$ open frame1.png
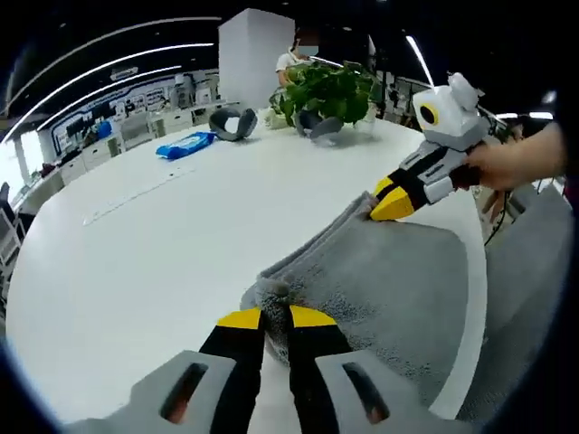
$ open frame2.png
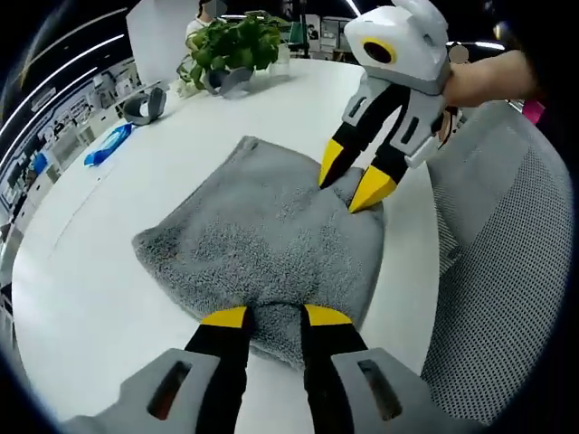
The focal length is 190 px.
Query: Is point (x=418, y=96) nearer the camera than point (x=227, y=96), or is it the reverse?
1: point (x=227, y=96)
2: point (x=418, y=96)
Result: 2
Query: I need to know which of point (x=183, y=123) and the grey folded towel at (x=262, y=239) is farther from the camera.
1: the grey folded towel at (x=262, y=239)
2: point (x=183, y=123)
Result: 2
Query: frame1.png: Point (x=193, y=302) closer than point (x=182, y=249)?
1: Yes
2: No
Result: 1
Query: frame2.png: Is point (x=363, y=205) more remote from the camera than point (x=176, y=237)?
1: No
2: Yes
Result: 2
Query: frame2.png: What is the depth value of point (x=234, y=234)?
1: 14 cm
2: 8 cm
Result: 1
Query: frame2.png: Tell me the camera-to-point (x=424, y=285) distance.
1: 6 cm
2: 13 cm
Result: 2
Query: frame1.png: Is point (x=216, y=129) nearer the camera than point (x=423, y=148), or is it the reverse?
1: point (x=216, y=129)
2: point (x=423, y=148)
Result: 2
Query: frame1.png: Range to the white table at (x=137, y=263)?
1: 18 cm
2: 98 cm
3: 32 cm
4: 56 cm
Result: 1
